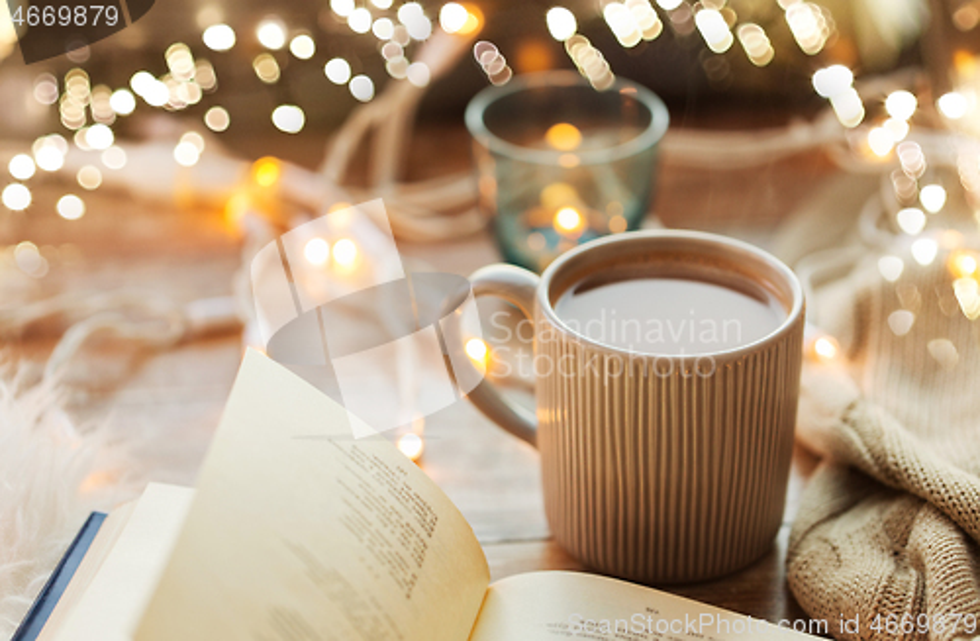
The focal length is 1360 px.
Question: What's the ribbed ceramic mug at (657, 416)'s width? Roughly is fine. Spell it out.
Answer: Nine centimetres.

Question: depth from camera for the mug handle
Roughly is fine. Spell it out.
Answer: Forty-five centimetres.

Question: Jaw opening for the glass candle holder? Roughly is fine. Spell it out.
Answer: Nine centimetres.

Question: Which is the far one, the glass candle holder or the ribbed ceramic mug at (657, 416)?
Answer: The glass candle holder.

